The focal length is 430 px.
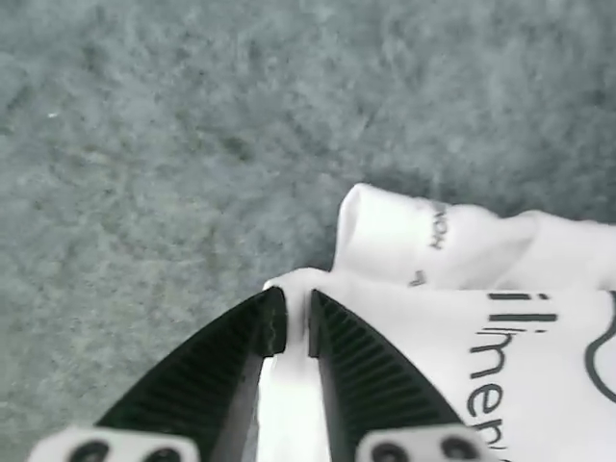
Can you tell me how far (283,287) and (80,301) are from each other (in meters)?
0.072

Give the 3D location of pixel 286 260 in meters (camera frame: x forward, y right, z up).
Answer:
(0.142, -0.010, -0.009)

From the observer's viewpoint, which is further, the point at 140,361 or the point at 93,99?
the point at 140,361

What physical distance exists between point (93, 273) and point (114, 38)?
7.4 cm

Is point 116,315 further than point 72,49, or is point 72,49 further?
point 116,315

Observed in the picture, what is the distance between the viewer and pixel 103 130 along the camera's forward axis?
0.125 metres

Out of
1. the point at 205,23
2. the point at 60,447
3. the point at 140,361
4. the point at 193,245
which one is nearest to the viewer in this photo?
the point at 60,447

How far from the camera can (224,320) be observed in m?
0.113

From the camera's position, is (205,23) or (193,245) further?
(193,245)

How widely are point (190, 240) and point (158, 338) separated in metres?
0.042

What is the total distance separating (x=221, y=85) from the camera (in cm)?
12.0

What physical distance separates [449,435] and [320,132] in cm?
8.4

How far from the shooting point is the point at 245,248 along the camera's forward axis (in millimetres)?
141

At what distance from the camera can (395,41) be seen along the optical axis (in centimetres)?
11.5

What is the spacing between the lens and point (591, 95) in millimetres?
121

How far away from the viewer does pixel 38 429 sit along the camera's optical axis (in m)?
0.176

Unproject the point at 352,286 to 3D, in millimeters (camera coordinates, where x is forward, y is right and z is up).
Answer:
(132, 11, -17)

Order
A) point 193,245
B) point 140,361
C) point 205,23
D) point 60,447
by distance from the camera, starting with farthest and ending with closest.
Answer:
point 140,361
point 193,245
point 205,23
point 60,447

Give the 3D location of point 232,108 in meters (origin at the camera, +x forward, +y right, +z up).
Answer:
(0.122, -0.024, 0.035)

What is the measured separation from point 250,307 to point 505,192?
0.274ft

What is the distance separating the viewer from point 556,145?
127 millimetres

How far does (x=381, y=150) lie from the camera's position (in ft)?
0.418
